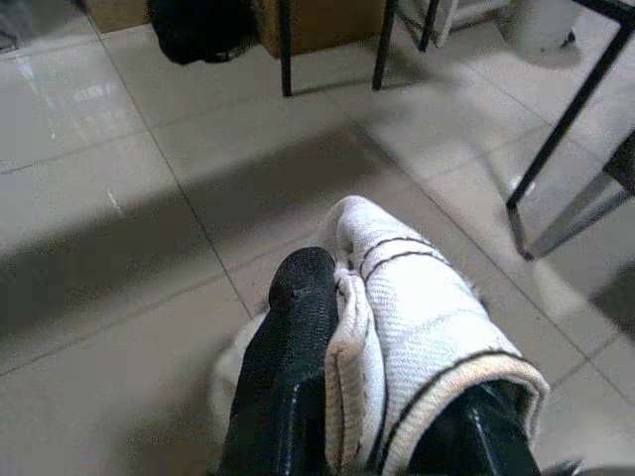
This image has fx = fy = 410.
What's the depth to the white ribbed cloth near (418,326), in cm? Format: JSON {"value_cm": 6.4}
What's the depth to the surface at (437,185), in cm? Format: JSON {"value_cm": 105.6}
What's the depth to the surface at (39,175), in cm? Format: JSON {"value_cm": 98.4}
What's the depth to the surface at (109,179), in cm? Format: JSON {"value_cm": 98.9}
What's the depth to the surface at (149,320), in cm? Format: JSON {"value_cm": 81.2}
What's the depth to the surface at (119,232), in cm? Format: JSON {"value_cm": 90.5}
